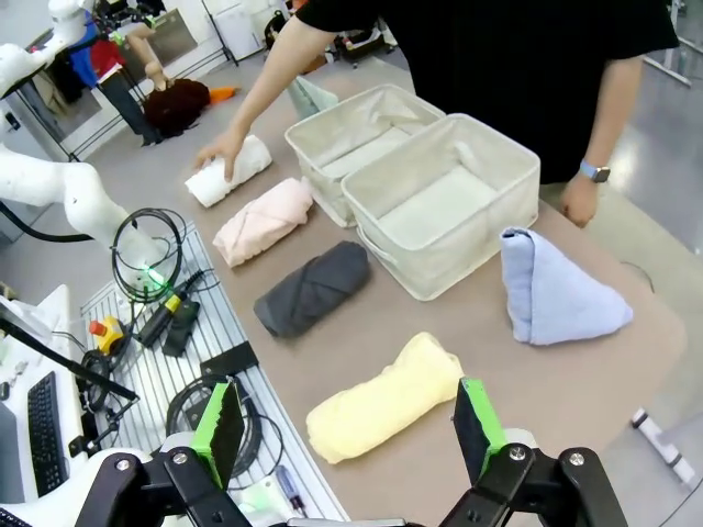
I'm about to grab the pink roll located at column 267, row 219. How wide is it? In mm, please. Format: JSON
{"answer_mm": 93}
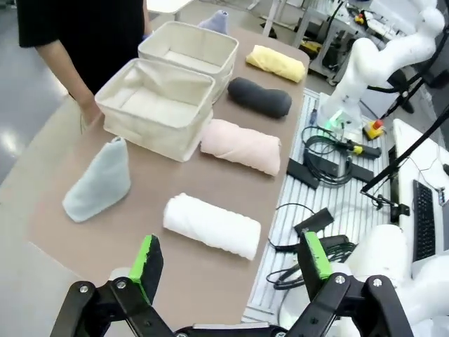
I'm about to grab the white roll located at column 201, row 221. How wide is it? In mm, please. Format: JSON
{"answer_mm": 87}
